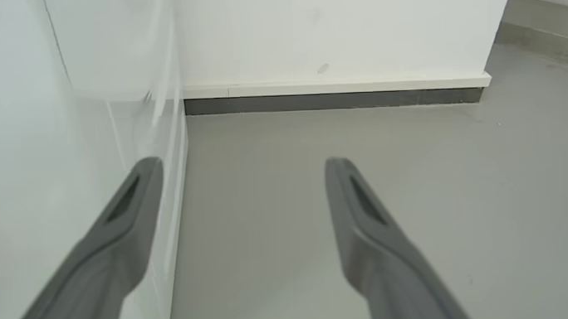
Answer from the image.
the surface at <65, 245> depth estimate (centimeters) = 31.3
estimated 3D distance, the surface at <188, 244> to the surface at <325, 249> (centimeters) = 22.1
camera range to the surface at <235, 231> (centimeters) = 69.3
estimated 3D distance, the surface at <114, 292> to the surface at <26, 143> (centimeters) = 22.0
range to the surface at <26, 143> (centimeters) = 24.6
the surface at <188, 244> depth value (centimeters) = 66.6
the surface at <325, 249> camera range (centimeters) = 67.0
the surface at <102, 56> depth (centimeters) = 29.3
